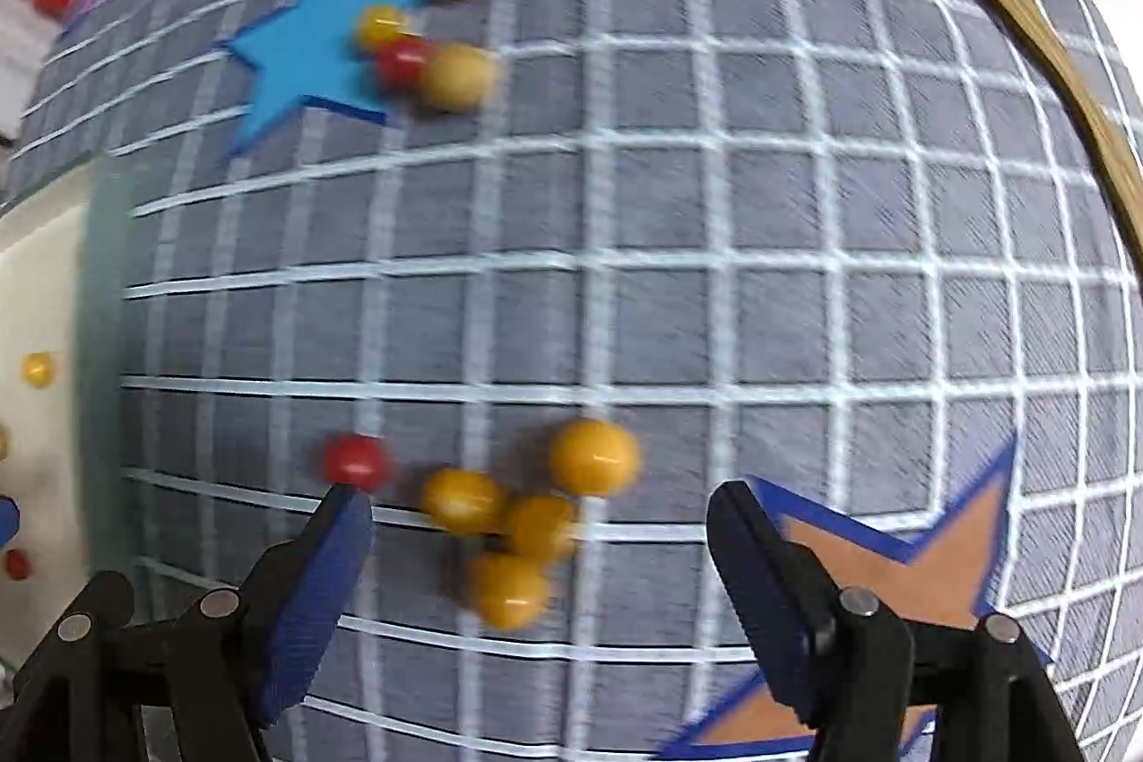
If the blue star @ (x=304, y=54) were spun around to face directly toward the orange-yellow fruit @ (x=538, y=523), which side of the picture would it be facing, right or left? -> right
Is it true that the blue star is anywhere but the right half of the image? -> yes
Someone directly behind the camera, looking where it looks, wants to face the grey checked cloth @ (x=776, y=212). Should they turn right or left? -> right
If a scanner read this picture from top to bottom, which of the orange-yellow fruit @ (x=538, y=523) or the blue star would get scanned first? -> the blue star
